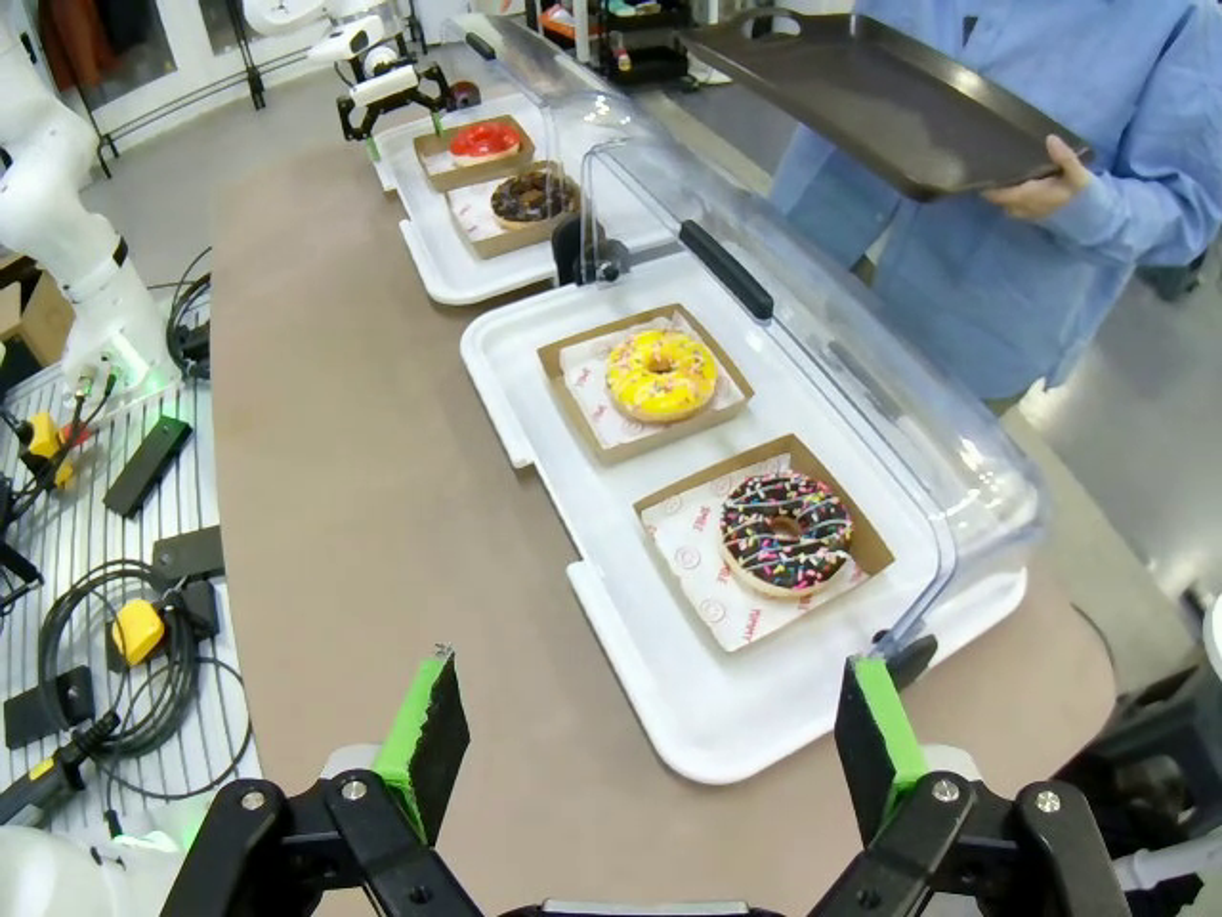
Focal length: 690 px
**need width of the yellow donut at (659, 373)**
8.8 centimeters wide.

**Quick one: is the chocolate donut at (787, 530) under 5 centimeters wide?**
nope

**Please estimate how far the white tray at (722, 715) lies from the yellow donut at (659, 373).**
Looks like 28.1 centimeters.

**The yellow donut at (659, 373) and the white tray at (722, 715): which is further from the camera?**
Looks like the yellow donut.

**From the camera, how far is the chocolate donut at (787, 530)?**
The depth is 45.9 centimeters.

